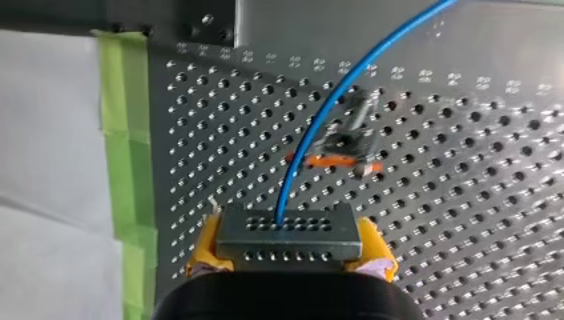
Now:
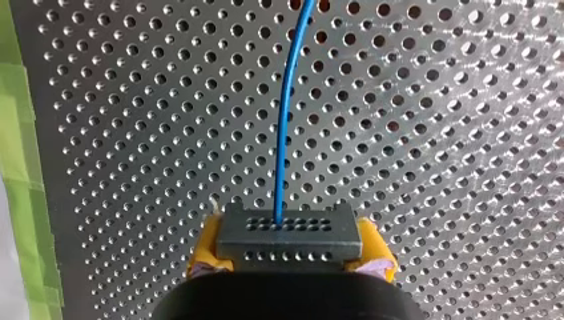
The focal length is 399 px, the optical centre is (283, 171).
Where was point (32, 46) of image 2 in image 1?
[163, 218]
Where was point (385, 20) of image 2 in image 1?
[445, 242]
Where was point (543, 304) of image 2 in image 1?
out of view
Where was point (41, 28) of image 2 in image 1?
[173, 207]
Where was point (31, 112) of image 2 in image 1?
[153, 261]
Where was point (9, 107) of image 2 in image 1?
[137, 255]
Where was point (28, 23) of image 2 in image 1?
[163, 203]
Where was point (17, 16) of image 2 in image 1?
[156, 197]
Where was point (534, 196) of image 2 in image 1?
out of view
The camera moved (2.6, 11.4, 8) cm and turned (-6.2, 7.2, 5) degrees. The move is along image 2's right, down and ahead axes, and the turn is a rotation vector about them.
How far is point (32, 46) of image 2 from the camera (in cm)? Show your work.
Match in image 1: (163, 218)
Lens distortion: small
With the camera's turn undone = (163, 218) rotated by (6.2, -7.2, -5) degrees = (110, 189)
Shift in y = 189 - 46 = 143 px
Pixels from centre = 189 - 171 = 18 px
Depth = (focal length * move down - pixels from centre * move ahead) / shift = (399 * 11.4 - 18 * 8) / 143 = (4548.6 - 144) / 143 = 4404.6 / 143 = 30.8 cm
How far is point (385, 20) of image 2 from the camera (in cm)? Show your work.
Match in image 1: (445, 242)
Lens distortion: small
With the camera's turn undone = (445, 242) rotated by (6.2, -7.2, -5) degrees = (391, 185)
Shift in y = 185 - 20 = 165 px
Pixels from centre = 185 - 171 = 14 px
Depth = (focal length * move down - pixels from centre * move ahead) / shift = (399 * 11.4 - 14 * 8) / 165 = (4548.6 - 112) / 165 = 4436.6 / 165 = 26.9 cm
